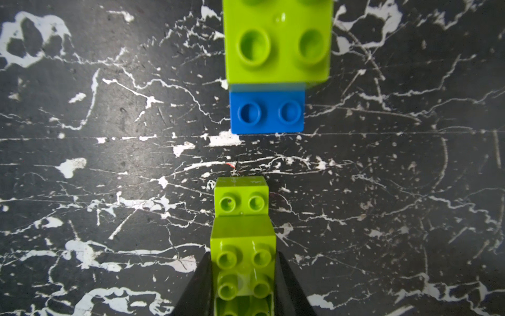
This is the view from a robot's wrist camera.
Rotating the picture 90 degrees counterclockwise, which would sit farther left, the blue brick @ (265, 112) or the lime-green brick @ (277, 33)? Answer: the lime-green brick
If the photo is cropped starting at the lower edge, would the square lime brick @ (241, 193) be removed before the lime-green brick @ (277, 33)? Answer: yes
